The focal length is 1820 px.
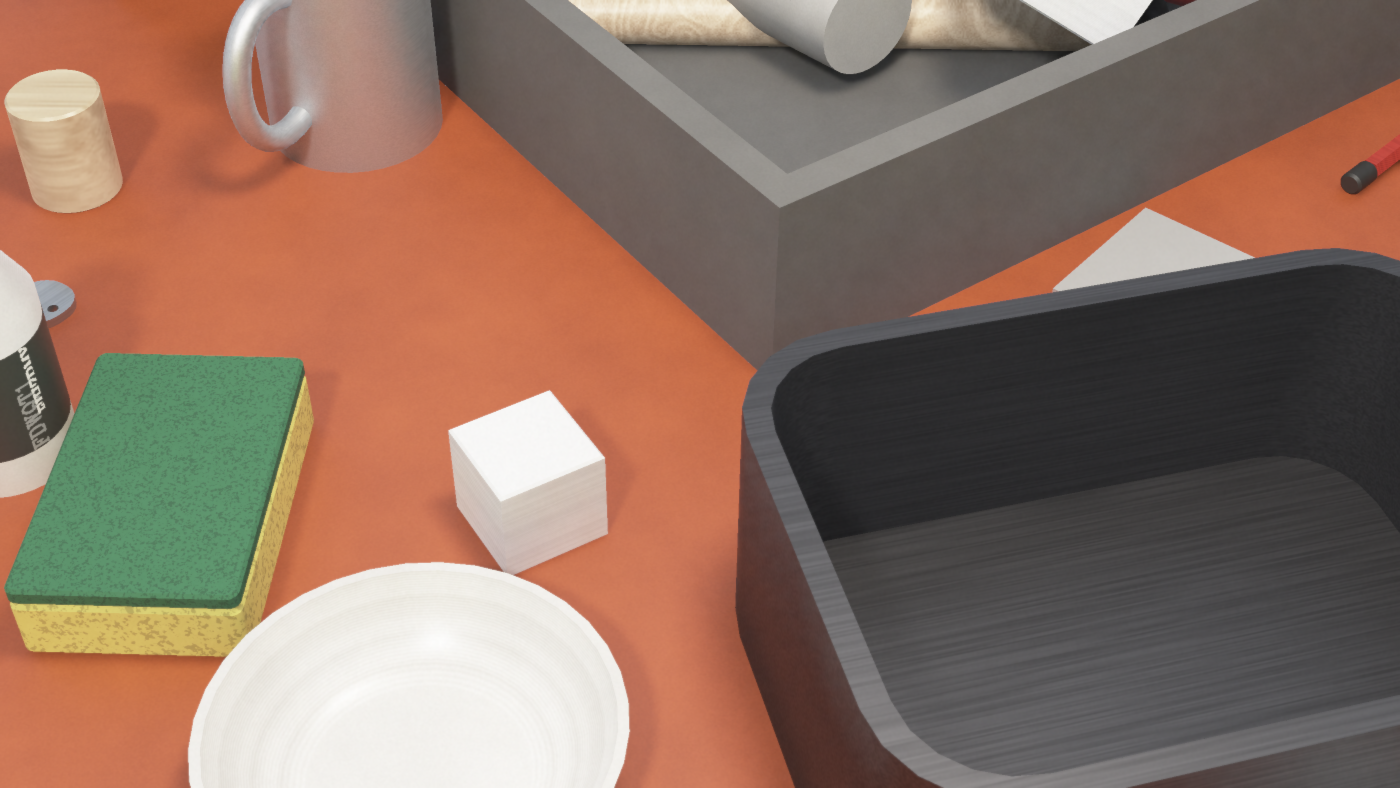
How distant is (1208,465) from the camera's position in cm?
59.3

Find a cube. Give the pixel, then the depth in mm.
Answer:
(529, 482), 541 mm

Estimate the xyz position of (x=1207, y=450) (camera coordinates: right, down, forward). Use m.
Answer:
(0.164, 0.018, 0.588)

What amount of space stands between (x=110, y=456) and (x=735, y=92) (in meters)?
0.312

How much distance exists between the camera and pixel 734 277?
0.618m

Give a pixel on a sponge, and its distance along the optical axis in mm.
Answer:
(164, 506), 542 mm

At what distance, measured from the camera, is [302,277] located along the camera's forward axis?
0.666 m

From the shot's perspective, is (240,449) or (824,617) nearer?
(824,617)

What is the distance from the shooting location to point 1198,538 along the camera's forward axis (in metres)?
0.570

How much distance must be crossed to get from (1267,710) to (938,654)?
0.310ft

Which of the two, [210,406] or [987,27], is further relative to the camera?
[987,27]

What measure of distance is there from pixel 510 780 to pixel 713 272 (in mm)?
205

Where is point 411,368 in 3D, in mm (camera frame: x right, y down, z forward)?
(-100, -9, 630)

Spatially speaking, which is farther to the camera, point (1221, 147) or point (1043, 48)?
point (1043, 48)

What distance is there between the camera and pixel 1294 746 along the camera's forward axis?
16.29 inches

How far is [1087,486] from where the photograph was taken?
58.4cm

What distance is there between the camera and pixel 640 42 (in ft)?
2.530

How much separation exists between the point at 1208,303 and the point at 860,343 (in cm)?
11.0

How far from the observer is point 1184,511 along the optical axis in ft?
1.899
